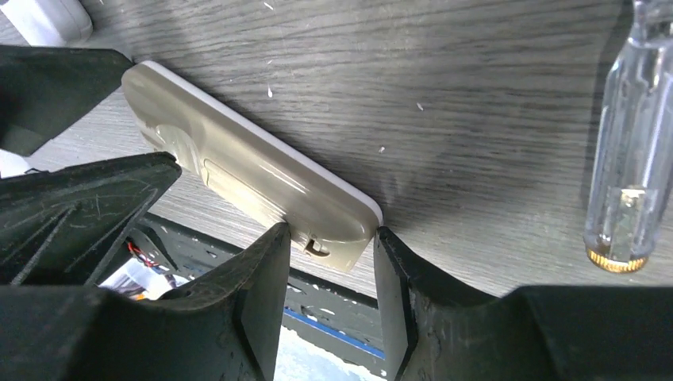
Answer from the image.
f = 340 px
### Depth to the surface at (518, 48), please. I need it in cm.
7.9 cm

### Between the surface at (199, 173) and the surface at (105, 153), which is at greater depth?
the surface at (105, 153)

### How far is it from the surface at (105, 153) over to the surface at (108, 334)? I need it in cm.
31.4 cm

### Which has the lower depth value, the surface at (51, 259) or the surface at (108, 334)?
the surface at (108, 334)

### Work out how far the surface at (51, 259) is from the surface at (199, 173). I need it in cm.
6.5 cm

### Camera distance of the surface at (82, 94)? I need it in cm.
16.5 cm

### For this image, determine the depth of the surface at (532, 79). I need it in cm.
8.2 cm

